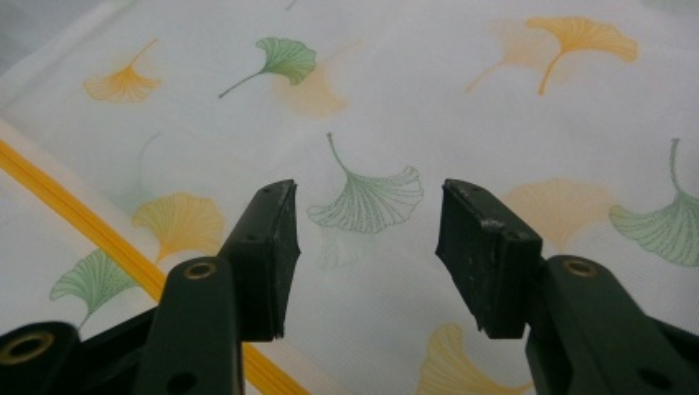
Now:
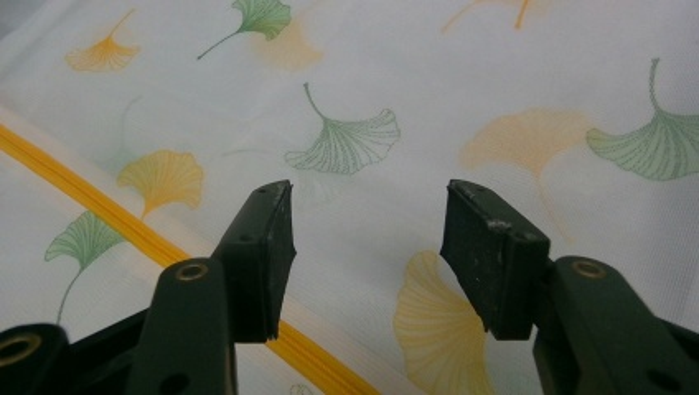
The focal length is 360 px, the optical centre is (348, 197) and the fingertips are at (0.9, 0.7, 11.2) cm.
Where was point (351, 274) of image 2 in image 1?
[374, 341]
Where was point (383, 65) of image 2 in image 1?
[407, 120]
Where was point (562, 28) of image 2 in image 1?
[584, 99]
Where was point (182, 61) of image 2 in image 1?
[203, 98]
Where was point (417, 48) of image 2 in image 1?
[442, 106]
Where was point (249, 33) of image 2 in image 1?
[273, 75]
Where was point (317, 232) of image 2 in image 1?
[340, 294]
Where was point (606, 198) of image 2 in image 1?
[629, 279]
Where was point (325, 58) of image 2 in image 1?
[349, 108]
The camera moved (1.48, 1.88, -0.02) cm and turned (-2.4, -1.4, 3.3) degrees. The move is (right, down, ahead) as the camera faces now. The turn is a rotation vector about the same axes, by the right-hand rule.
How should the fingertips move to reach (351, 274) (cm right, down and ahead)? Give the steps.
In image 1: (374, 341)
Lens distortion: small
Corrected for the turn = (374, 341) rotated by (2.4, 1.4, -3.3) degrees = (390, 322)
Shift in y = 322 - 274 = 48 px
Pixels from centre = 322 - 197 = 125 px
Depth = (focal length × move down - pixels from centre × move ahead) / shift = (360 × 1.88 - 125 × (-0.02)) / 48 = (676.8 - (-2.5)) / 48 = 679.3 / 48 = 14.2 cm
Right of the camera = (x - centre x) × depth / focal length = (351 - 348) × 14.2 / 360 = 0.1 cm
Down from the camera = (y - centre y) × depth / focal length = (274 - 197) × 14.2 / 360 = 3.0 cm
From the fingertips = (right, down, depth) - fingertips = (0.1, 3.0, 14.2) - (0.9, 0.7, 11.2) = (-0.8, 2.3, 3.0) cm
Would closing now pinch that exact spot? no
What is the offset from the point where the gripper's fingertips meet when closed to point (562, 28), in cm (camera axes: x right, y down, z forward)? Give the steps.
In image 1: (584, 99)
Lens distortion: small
Corrected for the turn = (584, 99) rotated by (2.4, 1.4, -3.3) degrees = (593, 67)
Shift in y = 67 - 28 = 39 px
Pixels from centre = 67 - 197 = -130 px
Depth = (focal length × move down - pixels from centre × move ahead) / shift = (360 × 1.88 - (-130) × (-0.02)) / 39 = (676.8 - 2.6) / 39 = 674.2 / 39 = 17.3 cm
Right of the camera = (x - centre x) × depth / focal length = (562 - 348) × 17.3 / 360 = 10.3 cm
Down from the camera = (y - centre y) × depth / focal length = (28 - 197) × 17.3 / 360 = -8.1 cm
From the fingertips = (right, down, depth) - fingertips = (10.3, -8.1, 17.3) - (0.9, 0.7, 11.2) = (9.4, -8.8, 6.1) cm
Would closing now pinch that exact spot? no
